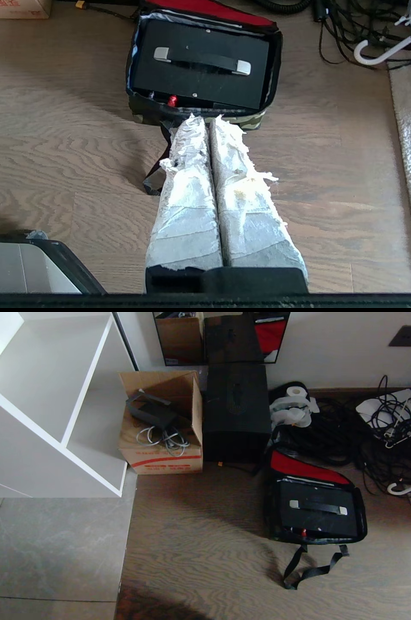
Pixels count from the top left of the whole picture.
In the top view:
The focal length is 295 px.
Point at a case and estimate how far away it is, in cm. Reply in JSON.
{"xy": [203, 78], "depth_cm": 59.4}
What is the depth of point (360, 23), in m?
0.772
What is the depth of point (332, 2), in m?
0.782
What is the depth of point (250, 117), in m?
0.568
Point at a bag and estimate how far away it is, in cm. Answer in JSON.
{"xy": [249, 121], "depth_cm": 60.5}
